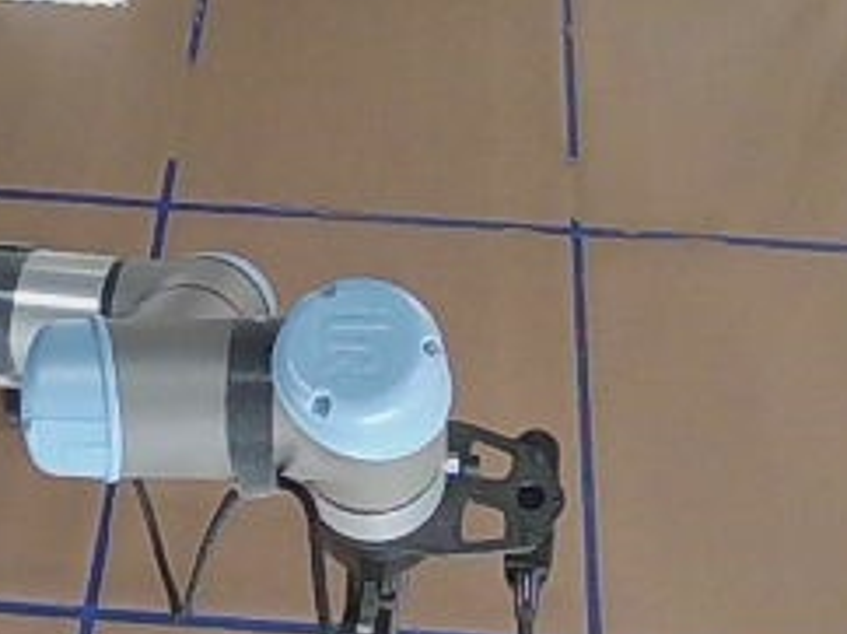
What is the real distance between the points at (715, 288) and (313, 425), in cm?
74.4
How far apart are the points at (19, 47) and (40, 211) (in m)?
0.224
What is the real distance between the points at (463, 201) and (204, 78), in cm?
30.6
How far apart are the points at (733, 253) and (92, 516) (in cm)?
63.8
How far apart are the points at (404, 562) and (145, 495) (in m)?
0.433
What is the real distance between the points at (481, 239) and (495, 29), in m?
0.285
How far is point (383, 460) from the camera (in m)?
0.571
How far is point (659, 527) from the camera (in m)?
1.065
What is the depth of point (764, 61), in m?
1.372
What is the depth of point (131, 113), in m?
1.321
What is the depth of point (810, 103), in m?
1.335
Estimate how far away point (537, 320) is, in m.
1.184
